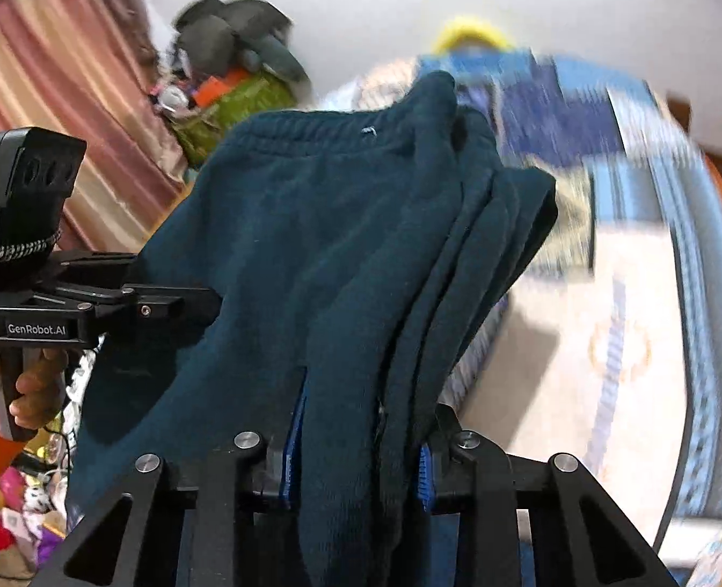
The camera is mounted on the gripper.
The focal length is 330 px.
**Question:** Which object, the spot at 212,49 or the spot at 160,326, has more distance to the camera?
**Answer:** The spot at 212,49 is more distant.

**Question:** Judge whether the spot at 239,205 lies more than 30 centimeters away from the camera. Yes or no?
**Answer:** no

**Question:** Compute the depth difference, the spot at 218,292 minus the spot at 399,359. I need it in centimeters.
**Answer:** Depth difference is 6.7 centimeters.

**Question:** How far away does the spot at 218,104 sit from the point where this was shot in centimeters?
**Answer:** 128.6 centimeters or so.

